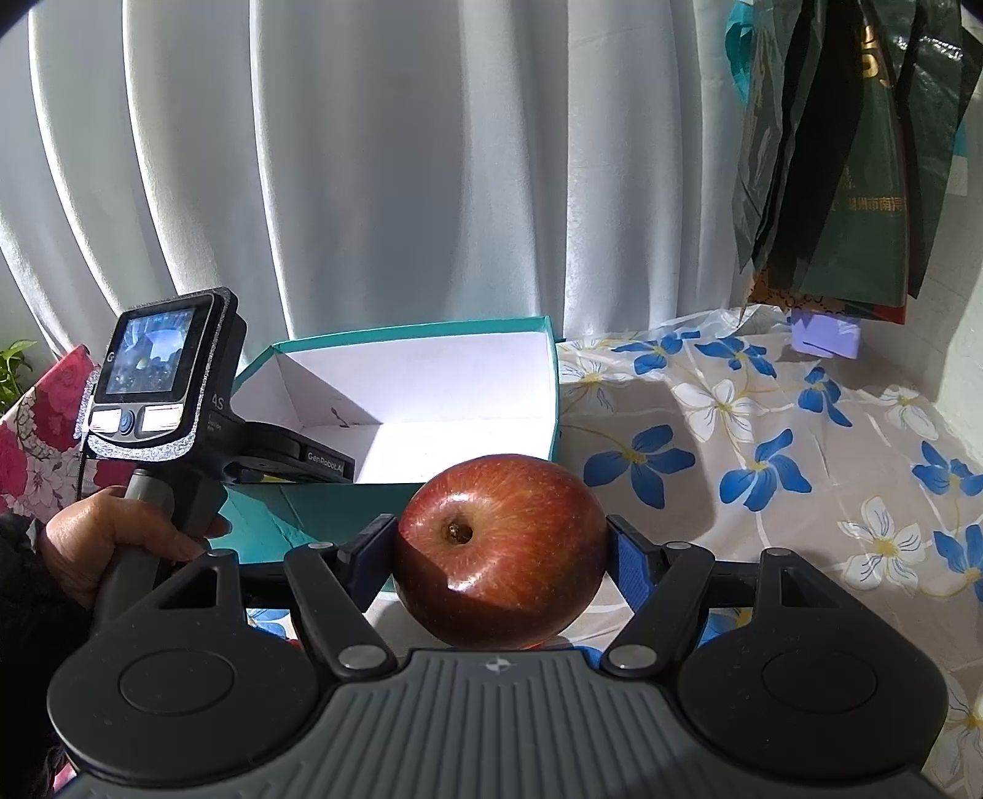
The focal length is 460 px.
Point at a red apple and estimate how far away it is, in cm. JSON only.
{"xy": [499, 556], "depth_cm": 10.9}
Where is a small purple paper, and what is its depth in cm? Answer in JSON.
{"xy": [817, 334], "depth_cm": 37.6}
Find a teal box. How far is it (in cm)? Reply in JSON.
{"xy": [415, 401], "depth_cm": 45.5}
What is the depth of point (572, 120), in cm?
42.6
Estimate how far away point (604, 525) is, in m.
0.12
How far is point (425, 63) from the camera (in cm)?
37.6
